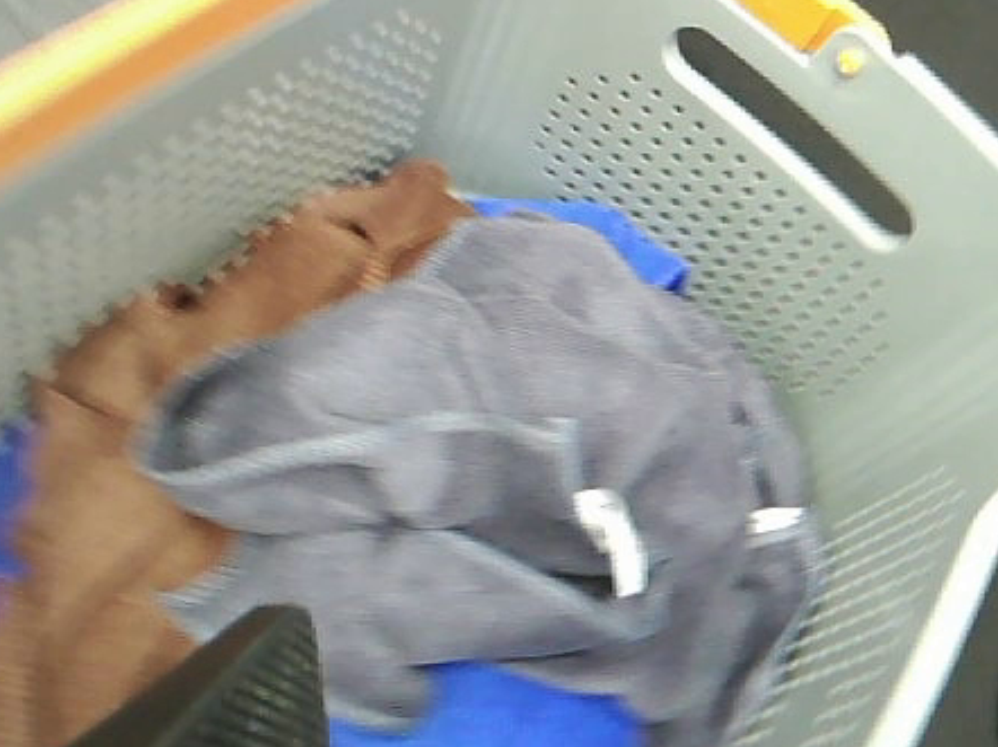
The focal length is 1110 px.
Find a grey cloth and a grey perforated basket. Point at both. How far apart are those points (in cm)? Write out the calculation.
Grey cloth: pixel (396, 452), depth ≈ 32.9 cm
Grey perforated basket: pixel (949, 359), depth ≈ 42.2 cm
Gap across the image ≈ 19.0 cm
Depth gap = 42.2 − 32.9 = 9.3 cm
Distance = √(gap across the image² + depth gap²) = √(19.0² + 9.3²) = 21.2 cm
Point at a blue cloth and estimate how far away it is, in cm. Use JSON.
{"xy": [651, 260], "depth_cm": 47.5}
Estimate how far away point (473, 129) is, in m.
0.467
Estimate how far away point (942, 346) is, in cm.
42.5
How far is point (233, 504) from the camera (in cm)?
32.8
